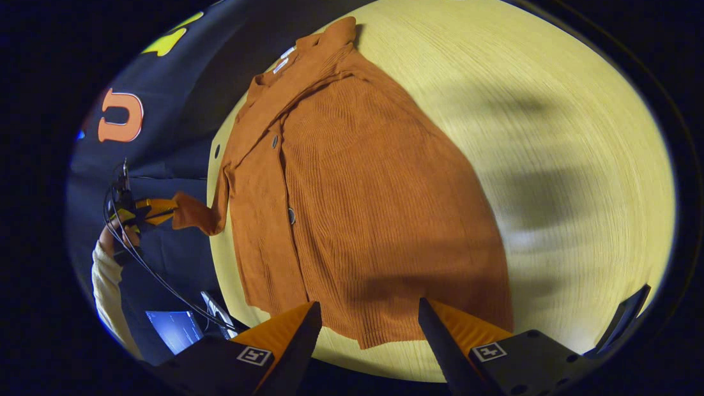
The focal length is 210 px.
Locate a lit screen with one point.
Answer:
(176, 328)

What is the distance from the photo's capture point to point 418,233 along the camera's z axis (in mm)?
150

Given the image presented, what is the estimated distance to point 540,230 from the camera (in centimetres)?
9.5

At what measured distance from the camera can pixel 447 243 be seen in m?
0.134

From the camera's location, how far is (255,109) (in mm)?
384

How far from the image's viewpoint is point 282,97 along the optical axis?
300 mm

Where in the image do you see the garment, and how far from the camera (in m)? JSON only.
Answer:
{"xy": [356, 205], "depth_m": 0.192}

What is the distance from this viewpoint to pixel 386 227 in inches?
6.66

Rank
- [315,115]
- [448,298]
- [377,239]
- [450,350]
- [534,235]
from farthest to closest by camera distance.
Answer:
[315,115] → [377,239] → [448,298] → [534,235] → [450,350]

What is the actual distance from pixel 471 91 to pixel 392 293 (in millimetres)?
215

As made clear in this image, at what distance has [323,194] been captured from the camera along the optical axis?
219 millimetres

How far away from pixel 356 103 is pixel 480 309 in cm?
25.3

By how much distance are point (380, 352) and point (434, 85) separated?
1.040ft

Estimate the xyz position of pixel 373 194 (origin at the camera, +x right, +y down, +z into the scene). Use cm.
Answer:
(1.9, -0.4, 18.1)

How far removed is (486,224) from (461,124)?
93 mm

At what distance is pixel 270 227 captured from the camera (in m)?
0.284

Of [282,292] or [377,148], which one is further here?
[282,292]

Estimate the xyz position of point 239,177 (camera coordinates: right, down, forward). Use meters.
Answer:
(-0.249, -0.055, 0.406)

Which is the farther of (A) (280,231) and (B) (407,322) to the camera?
(A) (280,231)
